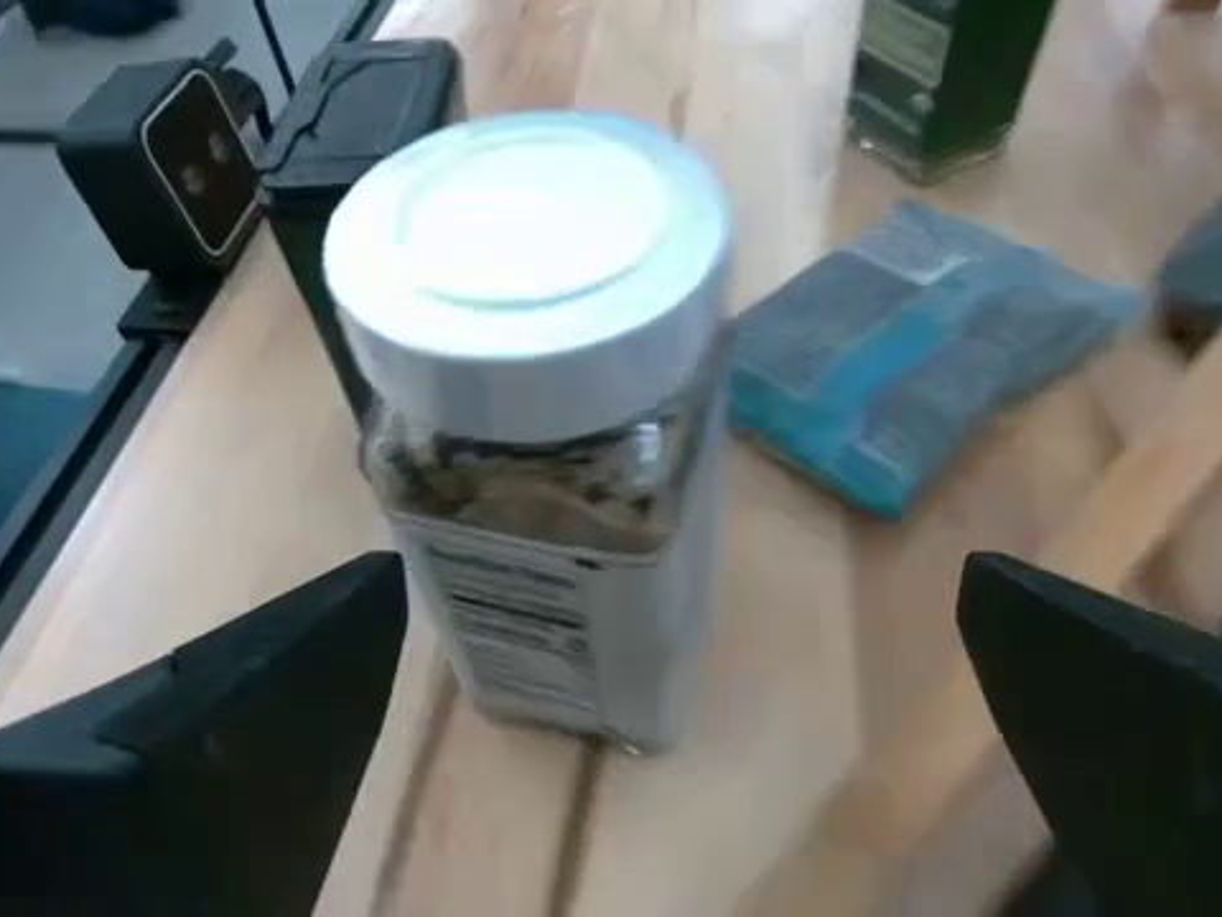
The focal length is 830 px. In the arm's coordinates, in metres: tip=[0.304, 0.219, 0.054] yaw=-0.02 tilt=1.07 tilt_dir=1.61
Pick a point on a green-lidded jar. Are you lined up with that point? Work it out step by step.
Green-lidded jar: pixel (948, 49)
Going straight down, the gripper lands at: (691, 599)
Error right in the image ≈ 0.084 m
Error up in the image ≈ 0.185 m
Image right, in the arm's axes = (cos(yaw), sin(yaw)) = (cos(-0.02), sin(-0.02)) = (1.000, -0.020)
Image up, in the arm's axes = (-sin(yaw), cos(yaw)) = (0.020, 1.000)
Move = error right × image right + error up × image up = 0.084 × (1.000, -0.020) + 0.185 × (0.020, 1.000) = (0.088, 0.183) m
Target = tip + move = (0.304, 0.219) + (0.088, 0.183) = (0.392, 0.402) m
Distance to move = √(0.088² + 0.183²) = 0.203 m
Lined up (within 0.02 m)? 0.203 ≥ 0.02, so no
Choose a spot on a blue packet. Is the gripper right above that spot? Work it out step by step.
Blue packet: pixel (935, 319)
Going straight down, the gripper lands at: (691, 599)
Error right in the image ≈ 0.064 m
Error up in the image ≈ 0.098 m
Image right, in the arm's axes = (cos(yaw), sin(yaw)) = (cos(-0.02), sin(-0.02)) = (1.000, -0.020)
Image up, in the arm's axes = (-sin(yaw), cos(yaw)) = (0.020, 1.000)
Move = error right × image right + error up × image up = 0.064 × (1.000, -0.020) + 0.098 × (0.020, 1.000) = (0.066, 0.097) m
Target = tip + move = (0.304, 0.219) + (0.066, 0.097) = (0.370, 0.316) m
Distance to move = √(0.066² + 0.097²) = 0.117 m
Lined up (within 0.02 m)? 0.117 ≥ 0.02, so no
